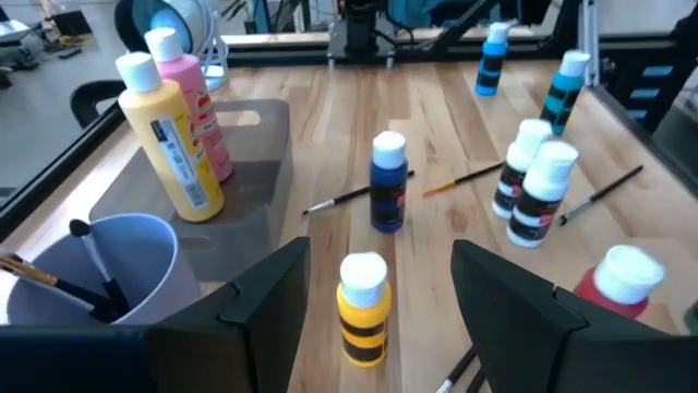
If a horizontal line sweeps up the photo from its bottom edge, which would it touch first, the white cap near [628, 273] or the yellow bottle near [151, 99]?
the white cap

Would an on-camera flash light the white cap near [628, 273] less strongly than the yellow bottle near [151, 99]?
no

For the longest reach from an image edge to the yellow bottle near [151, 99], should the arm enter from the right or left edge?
right

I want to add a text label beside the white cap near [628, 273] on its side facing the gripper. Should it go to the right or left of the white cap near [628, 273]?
left

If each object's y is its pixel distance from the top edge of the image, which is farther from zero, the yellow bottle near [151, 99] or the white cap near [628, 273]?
the white cap

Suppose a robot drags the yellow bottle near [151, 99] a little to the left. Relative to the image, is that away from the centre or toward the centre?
away from the centre

